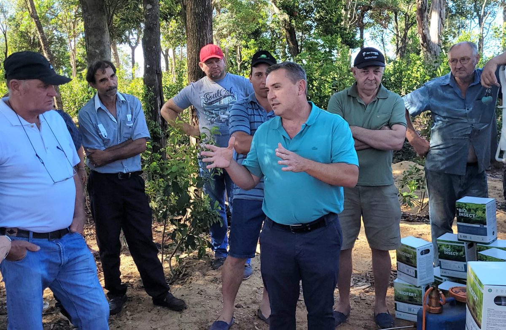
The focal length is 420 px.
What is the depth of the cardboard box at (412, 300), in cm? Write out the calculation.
Edges: (409, 283), (400, 319)
Real span ≈ 30.6 cm
Apparent span = √((409 − 400)² + (319 − 283)²) = 37 px
Depth = focal length × real span ÷ apparent span = 420 × 30.6 ÷ 37 = 347.4 cm
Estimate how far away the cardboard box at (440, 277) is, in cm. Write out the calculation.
Edges: (437, 266), (437, 285)
Real span ≈ 16.8 cm
Apparent span = 285 − 266 = 19 px
Depth = focal length × real span ÷ apparent span = 420 × 16.8 ÷ 19 = 371.4 cm
